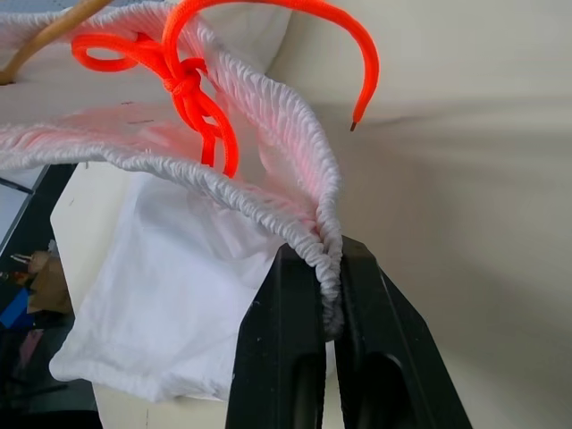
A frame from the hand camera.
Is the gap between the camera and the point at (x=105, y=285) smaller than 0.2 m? No.
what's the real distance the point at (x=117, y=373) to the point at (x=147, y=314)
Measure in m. 0.041 m.
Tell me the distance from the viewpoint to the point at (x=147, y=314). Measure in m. 0.235 m.
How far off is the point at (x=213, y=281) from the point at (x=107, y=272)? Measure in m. 0.140 m.
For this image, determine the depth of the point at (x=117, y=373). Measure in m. 0.227 m.
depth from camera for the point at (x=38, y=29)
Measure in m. 0.106 m.
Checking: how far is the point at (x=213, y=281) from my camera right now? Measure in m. 0.196 m.
